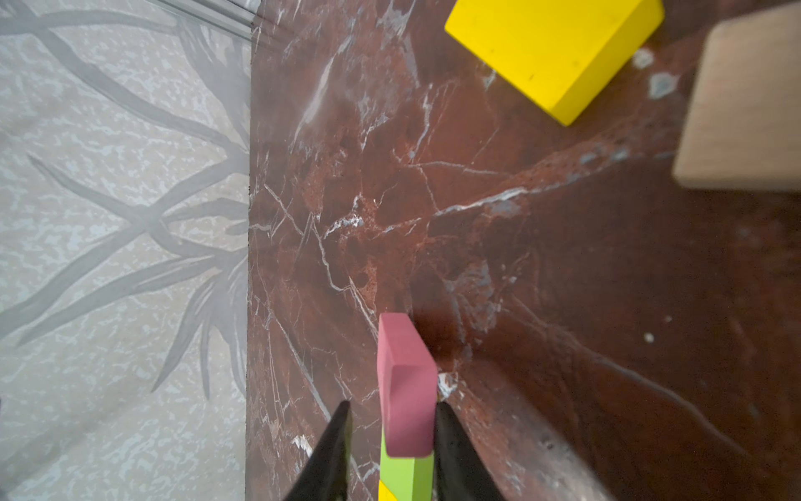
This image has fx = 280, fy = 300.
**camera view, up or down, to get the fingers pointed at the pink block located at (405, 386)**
up

